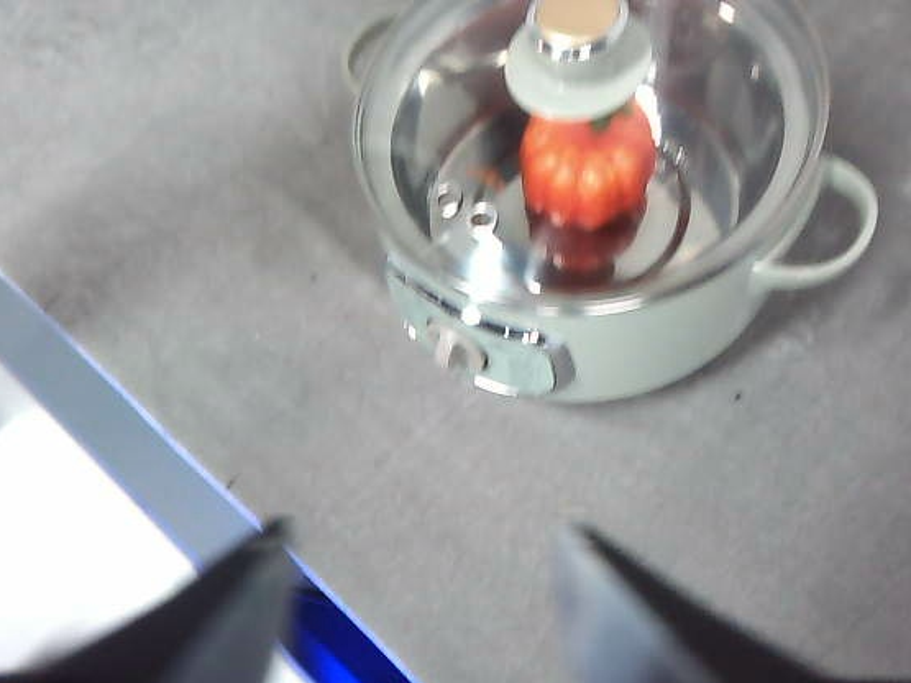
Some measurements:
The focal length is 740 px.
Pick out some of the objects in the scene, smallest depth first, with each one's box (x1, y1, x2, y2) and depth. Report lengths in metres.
orange pumpkin: [520, 102, 655, 230]; 0.413 m
glass pot lid: [355, 0, 829, 312]; 0.421 m

